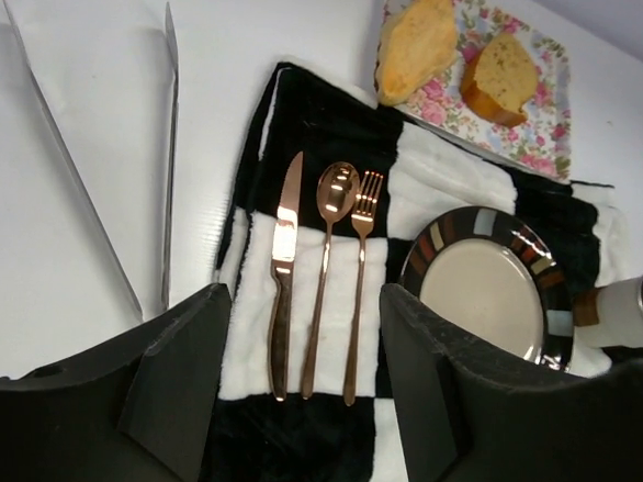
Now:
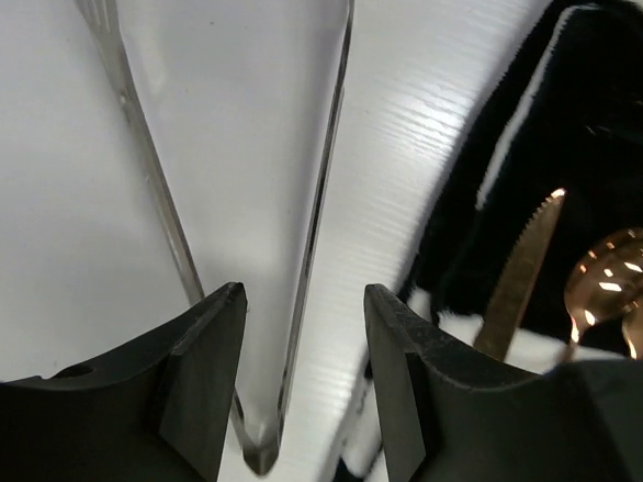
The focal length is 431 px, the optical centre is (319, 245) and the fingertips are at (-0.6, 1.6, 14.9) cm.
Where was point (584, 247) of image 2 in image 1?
[319, 173]
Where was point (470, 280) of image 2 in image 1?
[264, 197]
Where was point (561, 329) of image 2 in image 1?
[320, 224]
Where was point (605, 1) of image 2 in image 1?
[294, 67]
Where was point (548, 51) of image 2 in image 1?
[276, 86]
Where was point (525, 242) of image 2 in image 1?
[288, 177]
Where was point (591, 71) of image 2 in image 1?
[298, 95]
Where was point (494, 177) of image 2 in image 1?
[264, 143]
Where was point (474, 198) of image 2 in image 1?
[257, 155]
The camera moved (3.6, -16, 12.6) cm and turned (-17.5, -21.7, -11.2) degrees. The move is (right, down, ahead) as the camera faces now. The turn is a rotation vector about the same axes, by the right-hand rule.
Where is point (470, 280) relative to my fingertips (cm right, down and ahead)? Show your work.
Same point in image 1: (264, 197)
Lens distortion: small
With the camera's turn undone = (264, 197) rotated by (17.5, 21.7, 11.2) degrees = (459, 56)
Disparity in y = 56 − 280 = -224 px
Pixels from centre = 56 − 245 = -189 px
Depth = (focal length × move down − pixels from centre × move ahead) ÷ disparity = (431 × (-16) − (-189) × 12.6) ÷ (-224) = (-6896 − (-2381.4)) ÷ (-224) = -4514.6 ÷ (-224) = 20.2 cm
Right of the camera = (x − centre x) × depth ÷ focal length = (470 − 319) × 20.2 ÷ 431 = 7.1 cm
Down from the camera = (y − centre y) × depth ÷ focal length = (280 − 245) × 20.2 ÷ 431 = 1.6 cm
From the fingertips = (right, down, depth) − fingertips = (7.1, 1.6, 20.2) − (-0.6, 1.6, 14.9) = (7.7, 0.0, 5.3) cm
Between the fingers? no
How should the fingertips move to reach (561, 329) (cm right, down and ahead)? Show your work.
Same point in image 1: (320, 224)
Lens distortion: small
With the camera's turn undone = (320, 224) rotated by (17.5, 21.7, 11.2) degrees = (517, 96)
Disparity in y = 96 − 329 = -233 px
Pixels from centre = 96 − 245 = -149 px
Depth = (focal length × move down − pixels from centre × move ahead) ÷ disparity = (431 × (-16) − (-149) × 12.6) ÷ (-233) = (-6896 − (-1877.4)) ÷ (-233) = -5018.6 ÷ (-233) = 21.5 cm
Right of the camera ≈ 12.2 cm
Down from the camera ≈ 4.3 cm
From the fingertips = (right, down, depth) − fingertips = (12.2, 4.3, 21.5) − (-0.6, 1.6, 14.9) = (12.8, 2.7, 6.6) cm
Between the fingers? no
